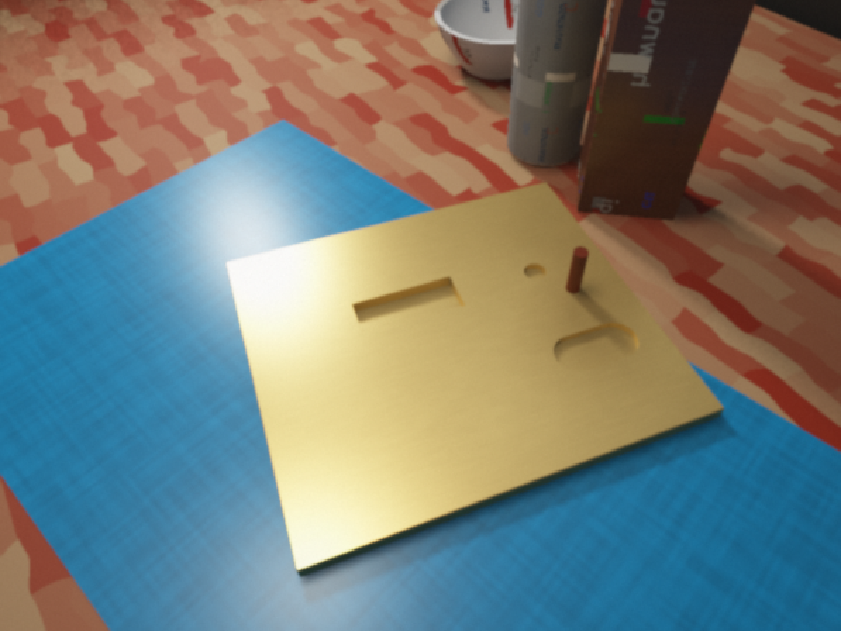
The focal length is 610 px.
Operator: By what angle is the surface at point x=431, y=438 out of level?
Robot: Around 0°.
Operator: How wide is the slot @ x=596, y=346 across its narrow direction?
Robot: Around 0.024 m.
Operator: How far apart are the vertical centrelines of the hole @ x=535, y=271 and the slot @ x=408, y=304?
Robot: Around 0.078 m.
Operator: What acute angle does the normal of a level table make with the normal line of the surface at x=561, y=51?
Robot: Around 90°.
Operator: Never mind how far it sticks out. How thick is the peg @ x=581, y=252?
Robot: Around 0.008 m.
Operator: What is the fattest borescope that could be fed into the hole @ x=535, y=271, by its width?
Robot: Around 0.013 m.
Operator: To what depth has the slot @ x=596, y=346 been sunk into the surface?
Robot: Around 0.004 m.
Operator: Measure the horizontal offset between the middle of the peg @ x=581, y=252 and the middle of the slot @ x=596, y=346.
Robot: Around 0.042 m.
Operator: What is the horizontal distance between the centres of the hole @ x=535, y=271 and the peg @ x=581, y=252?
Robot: Around 0.024 m.
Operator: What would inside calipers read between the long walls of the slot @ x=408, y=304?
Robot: Around 0.024 m.
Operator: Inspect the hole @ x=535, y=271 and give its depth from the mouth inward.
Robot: Around 0.004 m.
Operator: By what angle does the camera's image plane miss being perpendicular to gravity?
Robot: Around 40°.
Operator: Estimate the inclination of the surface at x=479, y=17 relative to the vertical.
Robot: Around 30°.
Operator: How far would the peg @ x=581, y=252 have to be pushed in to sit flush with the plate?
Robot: Around 0.029 m.
